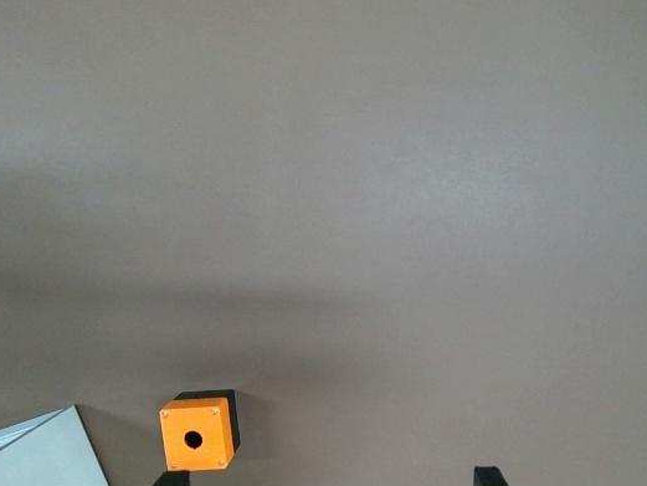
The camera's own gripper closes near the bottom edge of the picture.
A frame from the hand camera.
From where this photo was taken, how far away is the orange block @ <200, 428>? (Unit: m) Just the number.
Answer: 0.557
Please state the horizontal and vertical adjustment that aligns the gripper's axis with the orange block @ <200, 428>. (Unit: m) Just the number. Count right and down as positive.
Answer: -0.176, 0.134
